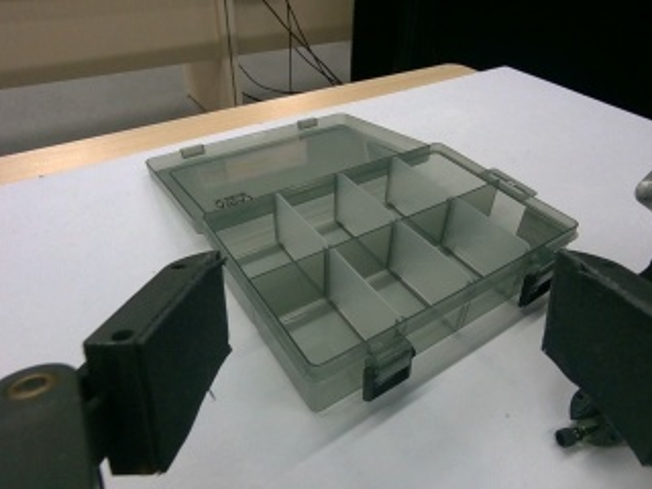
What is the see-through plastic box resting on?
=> A white-topped table
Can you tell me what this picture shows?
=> An open, empty, smoky-grey plastic organizer box with compartments sits on a white table between two black gripper fingers.
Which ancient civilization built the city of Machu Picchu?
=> Machu Picchu was built by the Inca civilization in the 15th century.
Distance, the surface at (x=298, y=239) to the divided tray at (x=379, y=253)? Roughly is fine.
=> 5 cm
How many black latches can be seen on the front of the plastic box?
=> There are two black latches on the front of the box.
